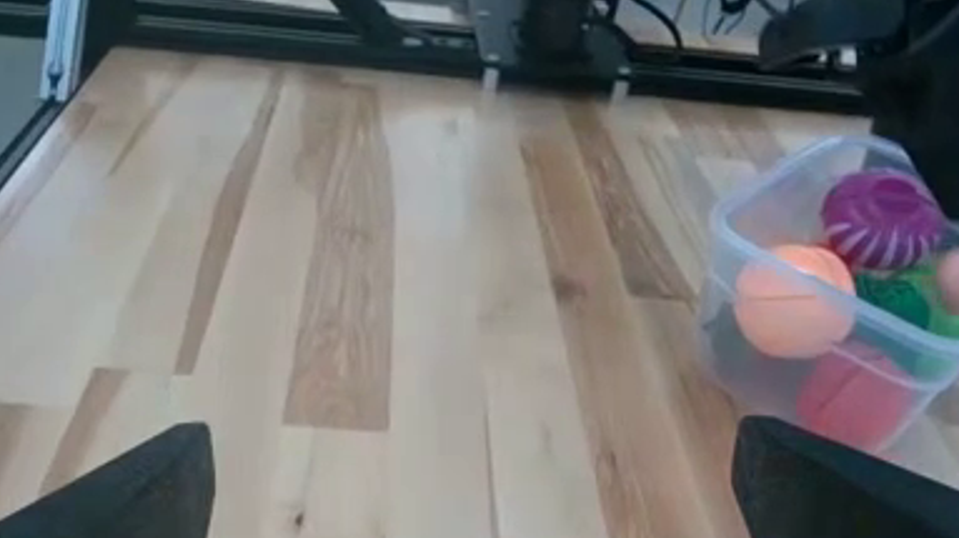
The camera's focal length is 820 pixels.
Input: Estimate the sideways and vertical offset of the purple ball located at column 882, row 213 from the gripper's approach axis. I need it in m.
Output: right: 0.230m, down: 0.042m
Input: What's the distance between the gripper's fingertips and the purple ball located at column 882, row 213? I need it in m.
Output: approx. 0.380m
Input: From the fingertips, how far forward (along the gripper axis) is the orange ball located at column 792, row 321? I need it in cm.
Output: approx. 22.0cm
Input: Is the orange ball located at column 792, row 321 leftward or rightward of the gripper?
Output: right
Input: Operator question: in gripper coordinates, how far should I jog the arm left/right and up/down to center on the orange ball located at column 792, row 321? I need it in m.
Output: right: 0.153m, down: 0.068m
